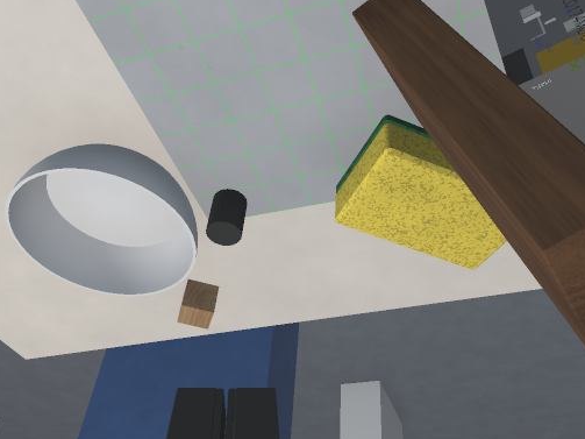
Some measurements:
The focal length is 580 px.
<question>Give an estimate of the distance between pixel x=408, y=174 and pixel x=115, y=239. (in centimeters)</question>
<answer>20 cm</answer>
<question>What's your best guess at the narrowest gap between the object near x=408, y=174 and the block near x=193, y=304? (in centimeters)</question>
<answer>13 cm</answer>
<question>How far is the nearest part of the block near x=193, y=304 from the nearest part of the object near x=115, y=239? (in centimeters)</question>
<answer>4 cm</answer>
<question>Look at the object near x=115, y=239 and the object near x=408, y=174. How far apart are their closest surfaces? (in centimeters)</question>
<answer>8 cm</answer>
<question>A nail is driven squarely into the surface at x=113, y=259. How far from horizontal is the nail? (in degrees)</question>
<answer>26°</answer>
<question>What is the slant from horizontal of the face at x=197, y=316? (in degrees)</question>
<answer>0°</answer>
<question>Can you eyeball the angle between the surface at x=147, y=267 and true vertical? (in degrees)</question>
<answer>21°</answer>
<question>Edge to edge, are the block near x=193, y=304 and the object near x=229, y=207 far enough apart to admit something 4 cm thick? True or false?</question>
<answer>True</answer>
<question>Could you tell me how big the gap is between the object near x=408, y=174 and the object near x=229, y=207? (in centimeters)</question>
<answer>5 cm</answer>
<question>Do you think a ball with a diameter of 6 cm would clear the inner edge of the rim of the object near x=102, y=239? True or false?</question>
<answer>True</answer>
